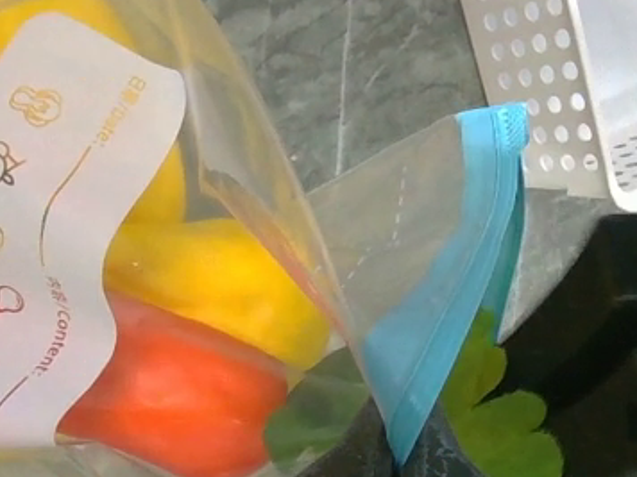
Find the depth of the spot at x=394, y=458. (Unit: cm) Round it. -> 10 cm
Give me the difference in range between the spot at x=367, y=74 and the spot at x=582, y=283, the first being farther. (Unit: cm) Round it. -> 23 cm
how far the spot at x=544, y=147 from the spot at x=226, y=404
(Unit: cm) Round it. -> 25 cm
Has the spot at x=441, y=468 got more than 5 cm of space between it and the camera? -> Yes
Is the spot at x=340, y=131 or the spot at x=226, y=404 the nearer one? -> The spot at x=226, y=404
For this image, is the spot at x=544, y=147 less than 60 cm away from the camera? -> Yes
